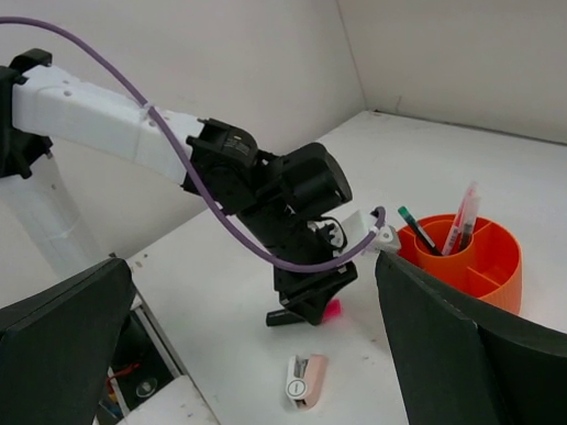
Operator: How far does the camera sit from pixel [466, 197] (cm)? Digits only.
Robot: 46.6
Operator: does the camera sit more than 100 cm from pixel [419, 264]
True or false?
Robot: false
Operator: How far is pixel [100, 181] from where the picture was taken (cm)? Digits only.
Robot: 85.4
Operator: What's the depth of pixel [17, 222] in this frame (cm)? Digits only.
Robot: 80.0
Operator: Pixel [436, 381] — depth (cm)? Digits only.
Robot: 9.8
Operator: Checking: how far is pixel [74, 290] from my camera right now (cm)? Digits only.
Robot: 10.7
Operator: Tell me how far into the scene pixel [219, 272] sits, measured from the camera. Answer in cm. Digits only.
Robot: 75.6
